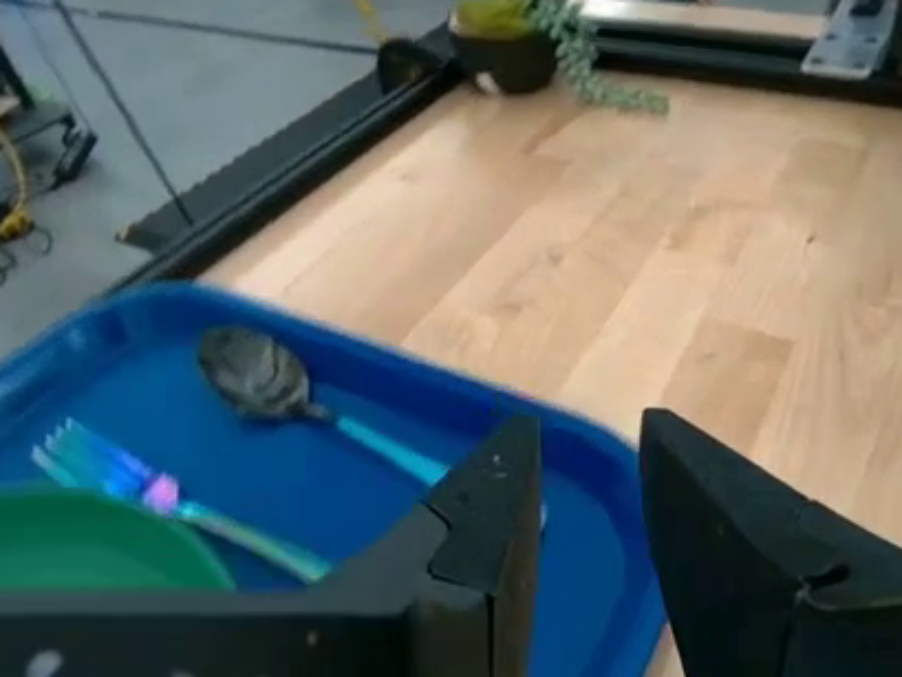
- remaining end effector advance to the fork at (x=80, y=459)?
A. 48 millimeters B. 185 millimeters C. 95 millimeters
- B
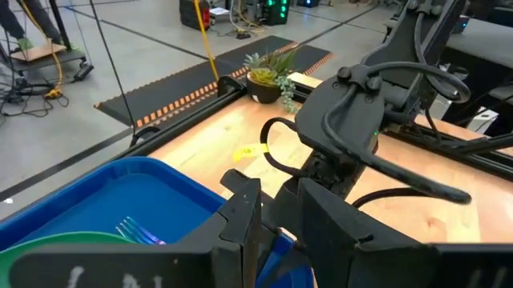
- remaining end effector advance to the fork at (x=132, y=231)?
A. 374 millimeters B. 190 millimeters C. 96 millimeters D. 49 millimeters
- B
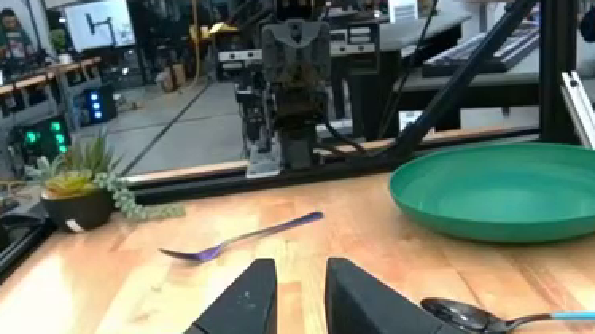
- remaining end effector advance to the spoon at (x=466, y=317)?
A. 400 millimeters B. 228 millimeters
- B
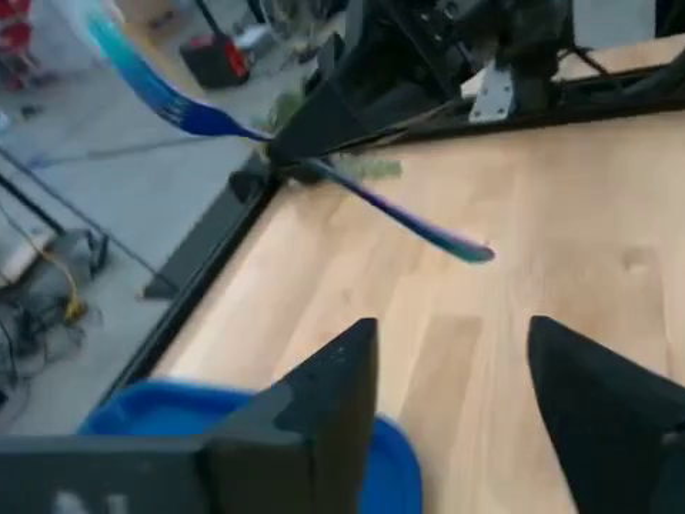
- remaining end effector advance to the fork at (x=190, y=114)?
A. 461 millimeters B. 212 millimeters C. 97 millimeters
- C
